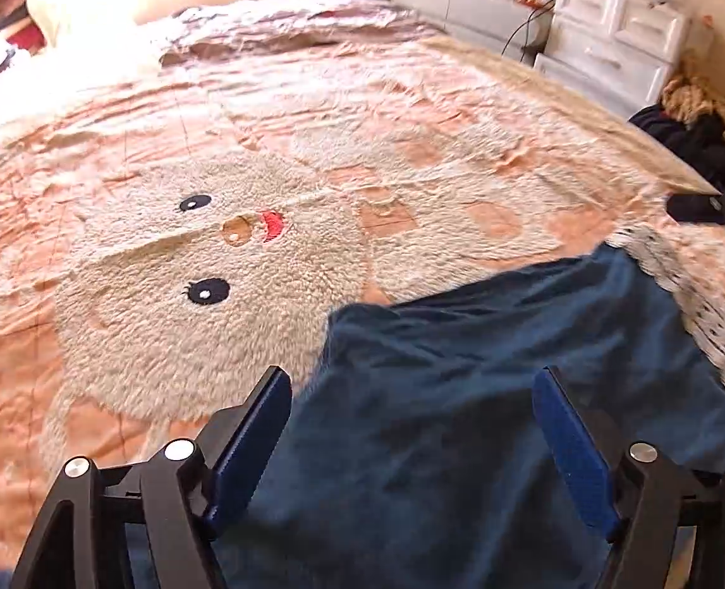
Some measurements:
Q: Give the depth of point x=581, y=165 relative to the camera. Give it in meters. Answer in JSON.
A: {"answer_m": 0.399}
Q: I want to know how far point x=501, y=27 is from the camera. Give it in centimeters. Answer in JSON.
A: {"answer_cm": 131.1}
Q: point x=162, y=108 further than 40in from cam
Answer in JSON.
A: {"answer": false}
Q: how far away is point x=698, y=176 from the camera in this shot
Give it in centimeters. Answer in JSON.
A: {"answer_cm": 44.3}
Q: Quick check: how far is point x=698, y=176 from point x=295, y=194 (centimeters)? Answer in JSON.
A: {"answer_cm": 62.9}
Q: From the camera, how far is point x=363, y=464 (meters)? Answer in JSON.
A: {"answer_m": 0.163}
